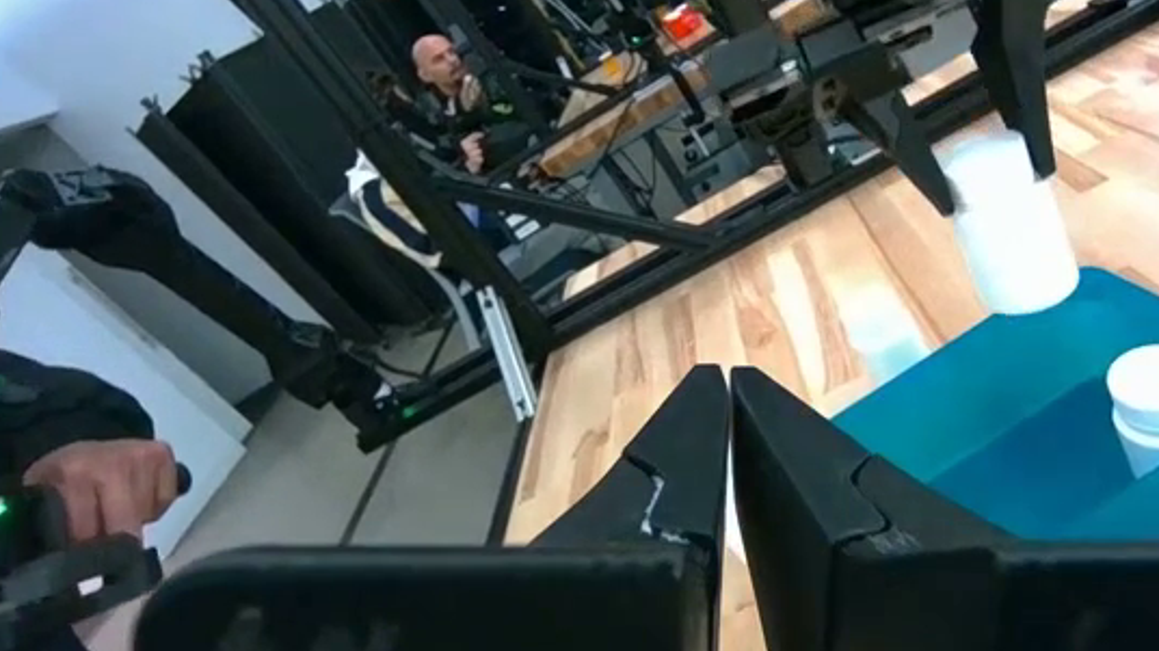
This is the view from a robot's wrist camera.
> How long is the bottle located at column 1010, row 230 physically? Reply in plain English.
Probably 7.7 cm.
> Check whether the width of the bottle located at column 1010, row 230 is under 2 cm. (yes/no)
no
